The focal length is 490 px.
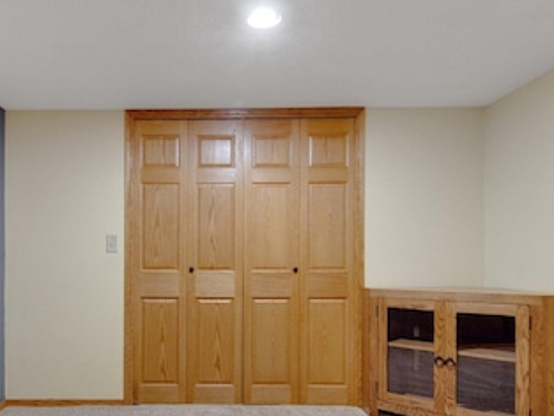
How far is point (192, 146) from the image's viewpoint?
3655 mm

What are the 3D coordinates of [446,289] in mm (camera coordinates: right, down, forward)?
(1057, 543, 3368)

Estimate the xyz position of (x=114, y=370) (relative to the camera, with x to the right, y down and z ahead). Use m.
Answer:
(-1.20, 1.20, 3.37)

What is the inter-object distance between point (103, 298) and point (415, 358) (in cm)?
218

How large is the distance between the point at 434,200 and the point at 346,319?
3.57 feet

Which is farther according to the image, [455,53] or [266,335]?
[266,335]

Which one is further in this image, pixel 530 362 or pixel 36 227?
pixel 36 227

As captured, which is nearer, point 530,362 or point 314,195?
point 530,362

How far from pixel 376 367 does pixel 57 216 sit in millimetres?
2505

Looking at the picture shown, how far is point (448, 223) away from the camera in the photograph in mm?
3900

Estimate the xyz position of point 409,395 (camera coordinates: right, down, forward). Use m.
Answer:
(0.84, 1.23, 3.29)

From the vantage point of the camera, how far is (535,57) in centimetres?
310

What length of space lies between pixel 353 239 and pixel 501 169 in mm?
1089

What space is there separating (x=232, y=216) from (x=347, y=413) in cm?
160

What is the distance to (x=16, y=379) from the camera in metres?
3.24

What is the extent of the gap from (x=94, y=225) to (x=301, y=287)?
1596 mm

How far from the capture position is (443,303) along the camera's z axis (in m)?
3.20

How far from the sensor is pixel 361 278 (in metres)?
3.72

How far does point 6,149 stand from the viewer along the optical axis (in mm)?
3427

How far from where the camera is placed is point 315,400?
3.57 metres

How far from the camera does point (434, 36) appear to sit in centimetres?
270
